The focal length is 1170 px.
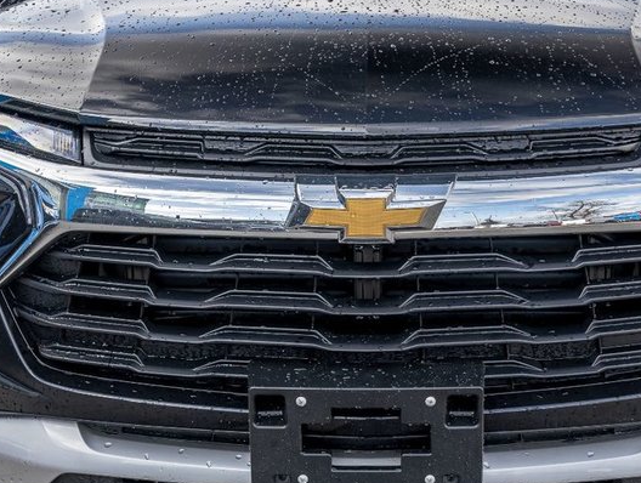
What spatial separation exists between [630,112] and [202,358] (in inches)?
33.0

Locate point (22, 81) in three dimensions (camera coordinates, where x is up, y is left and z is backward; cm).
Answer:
(29, 54, -213)

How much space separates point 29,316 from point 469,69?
877 millimetres

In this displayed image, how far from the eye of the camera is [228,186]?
6.33ft

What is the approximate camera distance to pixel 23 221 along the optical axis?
201 centimetres

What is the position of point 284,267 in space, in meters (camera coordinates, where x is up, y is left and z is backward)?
(-0.04, 0.06, -1.94)

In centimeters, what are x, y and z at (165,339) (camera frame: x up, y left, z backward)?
(-16, 26, -197)

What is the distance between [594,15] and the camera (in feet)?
7.68

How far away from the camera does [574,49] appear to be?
2.14 meters

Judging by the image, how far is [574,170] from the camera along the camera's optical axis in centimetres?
193

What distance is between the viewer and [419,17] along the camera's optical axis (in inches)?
89.9

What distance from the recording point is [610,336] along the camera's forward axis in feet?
6.48

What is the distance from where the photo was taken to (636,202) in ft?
6.28

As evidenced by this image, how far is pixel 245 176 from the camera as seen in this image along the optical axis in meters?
1.94

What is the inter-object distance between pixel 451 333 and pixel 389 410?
16 cm

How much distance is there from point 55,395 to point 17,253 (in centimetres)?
25

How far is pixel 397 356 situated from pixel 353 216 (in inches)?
10.0

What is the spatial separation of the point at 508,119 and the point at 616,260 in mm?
294
